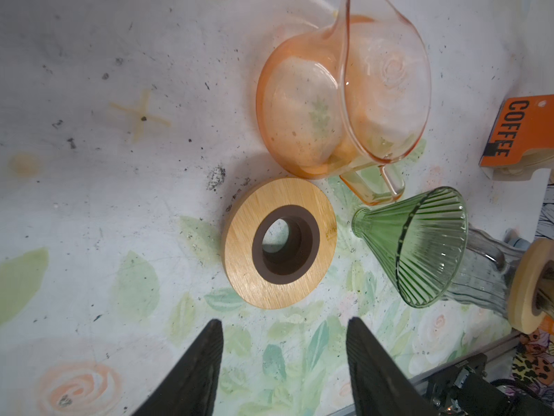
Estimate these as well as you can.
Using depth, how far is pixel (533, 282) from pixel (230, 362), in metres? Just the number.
0.304
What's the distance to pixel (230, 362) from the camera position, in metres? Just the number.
0.211
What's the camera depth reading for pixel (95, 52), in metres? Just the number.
0.136
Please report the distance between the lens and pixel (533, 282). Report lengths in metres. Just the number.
0.226
